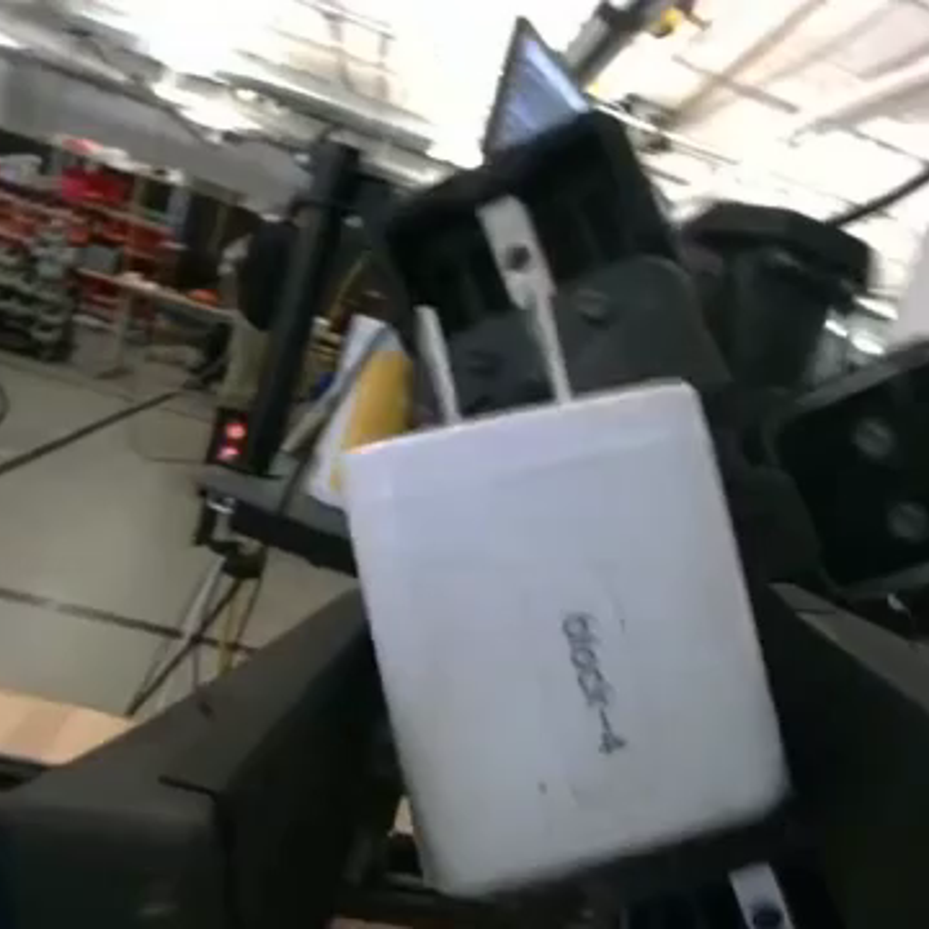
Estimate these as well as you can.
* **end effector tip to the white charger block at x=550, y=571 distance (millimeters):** 24
